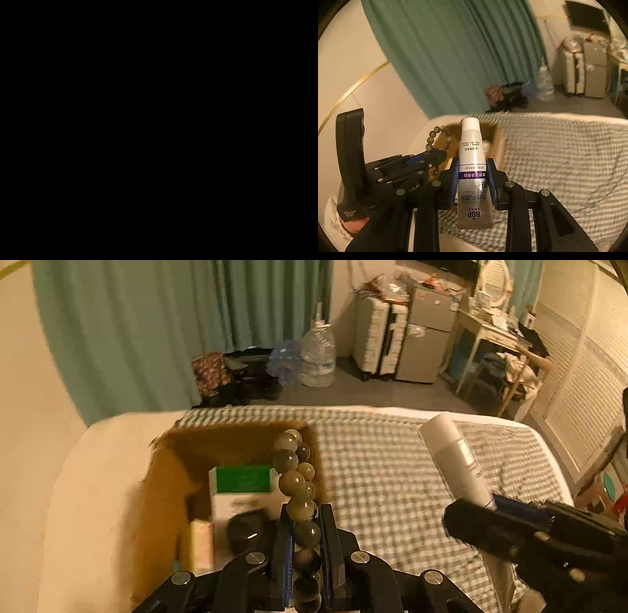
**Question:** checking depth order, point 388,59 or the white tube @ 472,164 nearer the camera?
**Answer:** white tube @ 472,164

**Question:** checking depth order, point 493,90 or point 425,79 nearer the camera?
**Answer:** point 425,79

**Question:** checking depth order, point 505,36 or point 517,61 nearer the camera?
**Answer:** point 505,36

